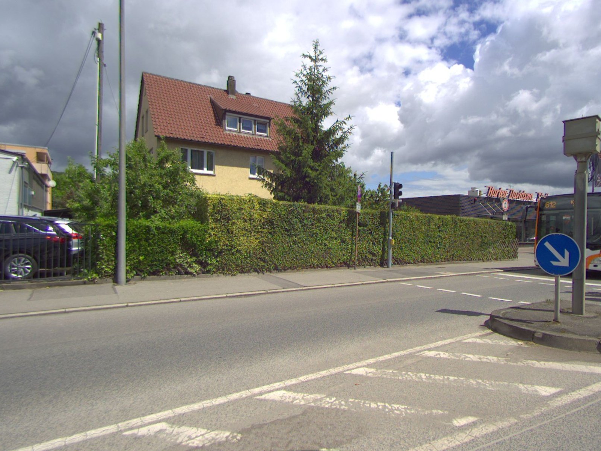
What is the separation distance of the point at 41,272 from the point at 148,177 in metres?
3.68

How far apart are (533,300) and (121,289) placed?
8352 mm

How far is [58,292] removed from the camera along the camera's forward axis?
25.5 feet

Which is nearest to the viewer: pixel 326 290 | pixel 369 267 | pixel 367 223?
pixel 326 290

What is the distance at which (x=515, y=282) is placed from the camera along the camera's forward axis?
10515mm

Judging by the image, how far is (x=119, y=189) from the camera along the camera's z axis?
898cm

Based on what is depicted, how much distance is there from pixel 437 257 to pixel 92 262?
1295 centimetres

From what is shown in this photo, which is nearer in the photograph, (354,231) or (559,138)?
(559,138)

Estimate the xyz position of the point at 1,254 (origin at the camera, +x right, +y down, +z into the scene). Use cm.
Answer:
(-685, 65, 872)

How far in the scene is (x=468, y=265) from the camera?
14473 millimetres

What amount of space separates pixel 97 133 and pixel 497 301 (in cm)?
1072

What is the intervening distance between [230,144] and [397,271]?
15.4 metres

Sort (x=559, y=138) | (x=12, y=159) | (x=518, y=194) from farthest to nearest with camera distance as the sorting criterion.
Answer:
1. (x=518, y=194)
2. (x=12, y=159)
3. (x=559, y=138)

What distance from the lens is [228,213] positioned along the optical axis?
34.6 ft

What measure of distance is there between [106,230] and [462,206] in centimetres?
2852

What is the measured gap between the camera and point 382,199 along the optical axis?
91.0ft

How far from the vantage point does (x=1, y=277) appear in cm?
820

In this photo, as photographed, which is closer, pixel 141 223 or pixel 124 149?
pixel 141 223

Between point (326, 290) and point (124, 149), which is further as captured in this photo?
point (124, 149)

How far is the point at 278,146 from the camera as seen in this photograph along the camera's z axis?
1546cm

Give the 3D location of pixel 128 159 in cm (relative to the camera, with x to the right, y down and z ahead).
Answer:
(-433, -160, 950)

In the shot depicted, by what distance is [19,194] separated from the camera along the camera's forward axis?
24910 millimetres

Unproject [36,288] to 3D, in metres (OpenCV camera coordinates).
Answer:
(-5.54, 1.27, 7.97)
